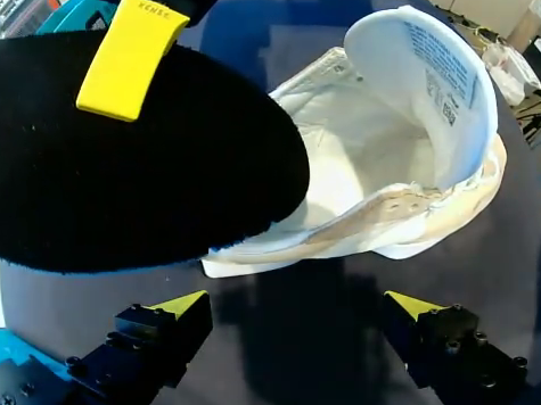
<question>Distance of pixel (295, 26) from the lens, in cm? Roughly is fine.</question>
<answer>27 cm</answer>
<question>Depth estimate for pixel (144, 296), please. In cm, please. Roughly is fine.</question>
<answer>19 cm</answer>
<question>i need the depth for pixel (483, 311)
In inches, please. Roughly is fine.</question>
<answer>6 in</answer>
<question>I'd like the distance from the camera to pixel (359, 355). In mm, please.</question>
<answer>158 mm</answer>
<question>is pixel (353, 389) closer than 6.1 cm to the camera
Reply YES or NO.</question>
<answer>NO</answer>
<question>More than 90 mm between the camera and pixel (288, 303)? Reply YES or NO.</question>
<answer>YES</answer>
